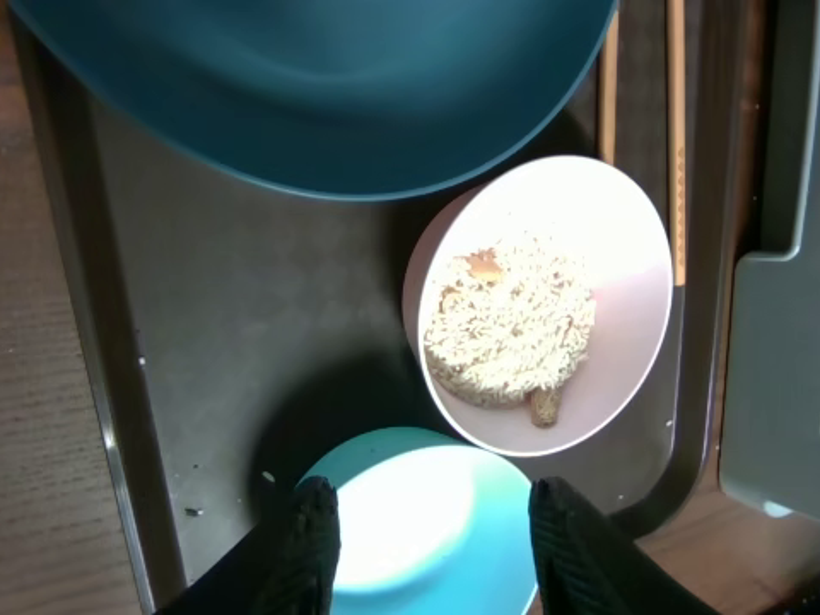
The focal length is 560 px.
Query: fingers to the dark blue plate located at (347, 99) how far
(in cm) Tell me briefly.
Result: Close to 16.2 cm.
